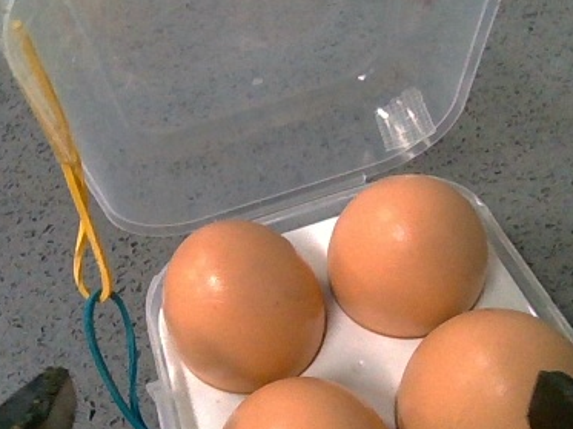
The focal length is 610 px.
In the wrist camera, up or down from the end effector centerline, how far is the eggs seen at (298, 389) in inches?
0.7 down
Distance the end effector must still advance to come level with the eggs seen at (298, 389) in inches? Just the number.
0.7
